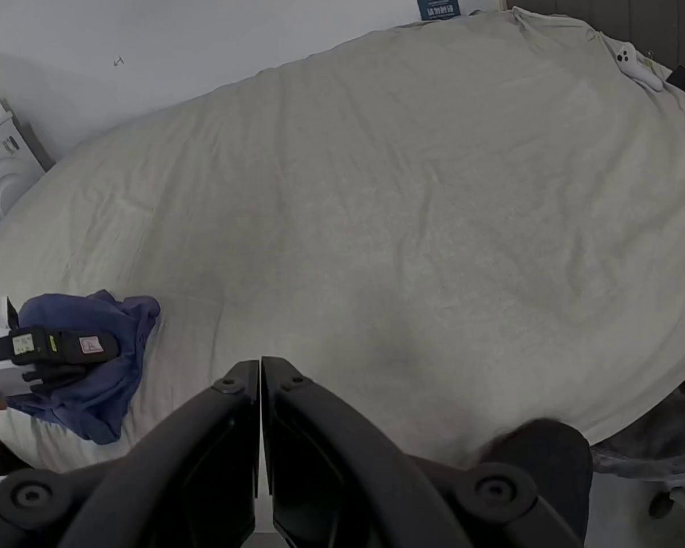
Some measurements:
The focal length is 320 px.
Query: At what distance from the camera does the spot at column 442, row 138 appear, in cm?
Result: The camera is 42.5 centimetres from the spot at column 442, row 138.
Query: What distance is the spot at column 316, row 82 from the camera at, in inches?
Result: Around 27.5 inches.
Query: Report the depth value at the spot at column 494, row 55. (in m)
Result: 0.581 metres or so.
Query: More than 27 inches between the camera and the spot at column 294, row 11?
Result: yes
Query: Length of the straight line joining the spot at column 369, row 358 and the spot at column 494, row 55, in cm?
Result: My estimate is 71.1 centimetres.
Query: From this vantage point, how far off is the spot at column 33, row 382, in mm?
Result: Its depth is about 198 millimetres.
